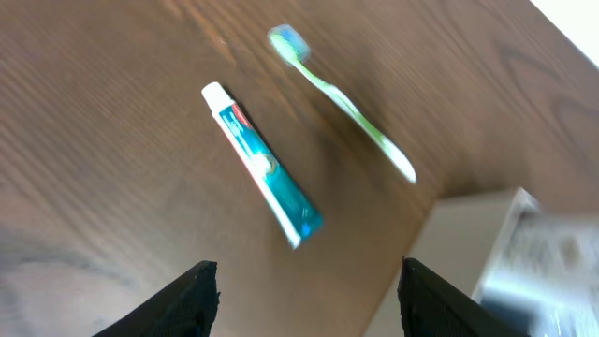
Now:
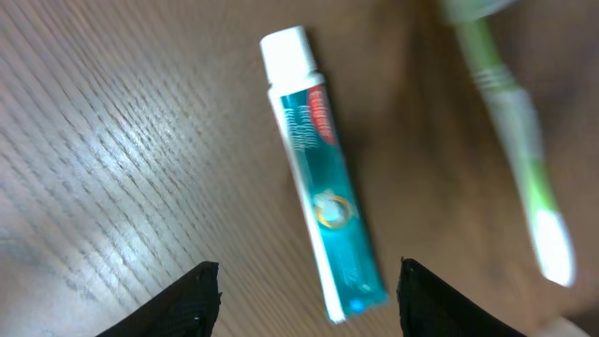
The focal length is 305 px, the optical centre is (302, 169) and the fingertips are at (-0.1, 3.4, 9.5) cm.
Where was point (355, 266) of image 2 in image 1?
[292, 198]
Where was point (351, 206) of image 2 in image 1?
[274, 159]
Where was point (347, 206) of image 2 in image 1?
[271, 159]
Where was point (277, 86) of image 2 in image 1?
[215, 110]
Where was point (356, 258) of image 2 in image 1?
[290, 191]
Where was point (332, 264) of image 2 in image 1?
[279, 199]
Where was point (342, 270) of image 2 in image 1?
[286, 202]
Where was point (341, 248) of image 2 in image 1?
[278, 186]
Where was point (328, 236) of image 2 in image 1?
[269, 180]
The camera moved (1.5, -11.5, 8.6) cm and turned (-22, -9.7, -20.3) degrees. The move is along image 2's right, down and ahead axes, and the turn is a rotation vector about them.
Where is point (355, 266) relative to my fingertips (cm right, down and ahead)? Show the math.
Same point in image 1: (292, 198)
Lens distortion: small
Corrected for the turn = (292, 198) rotated by (22, 9.7, 20.3) degrees = (356, 84)
Disparity in y = 84 - 266 = -182 px
Pixels from centre = 84 - 169 = -85 px
Depth = (focal length * move down - pixels from centre * move ahead) / disparity = (305 * (-11.5) - (-85) * 8.6) / (-182) = (-3507.5 - (-731)) / (-182) = -2776.5 / (-182) = 15.3 cm
Right of the camera = (x - centre x) * depth / focal length = (355 - 302) * 15.3 / 305 = 2.7 cm
Down from the camera = (y - centre y) * depth / focal length = (266 - 169) * 15.3 / 305 = 4.9 cm
Offset = (right, down, depth) - fingertips = (2.7, 4.9, 15.3) - (-0.1, 3.4, 9.5) = (2.8, 1.5, 5.8) cm
Would closing now pinch that exact spot? no
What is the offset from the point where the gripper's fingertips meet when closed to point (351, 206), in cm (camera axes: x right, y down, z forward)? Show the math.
Same point in image 1: (274, 159)
Lens distortion: small
Corrected for the turn = (274, 159) rotated by (22, 9.7, 20.3) degrees = (353, 36)
Disparity in y = 36 - 206 = -170 px
Pixels from centre = 36 - 169 = -133 px
Depth = (focal length * move down - pixels from centre * move ahead) / disparity = (305 * (-11.5) - (-133) * 8.6) / (-170) = (-3507.5 - (-1143.8)) / (-170) = -2363.7 / (-170) = 13.9 cm
Right of the camera = (x - centre x) * depth / focal length = (351 - 302) * 13.9 / 305 = 2.2 cm
Down from the camera = (y - centre y) * depth / focal length = (206 - 169) * 13.9 / 305 = 1.7 cm
Offset = (right, down, depth) - fingertips = (2.2, 1.7, 13.9) - (-0.1, 3.4, 9.5) = (2.3, -1.7, 4.4) cm
Would closing now pinch that exact spot? no
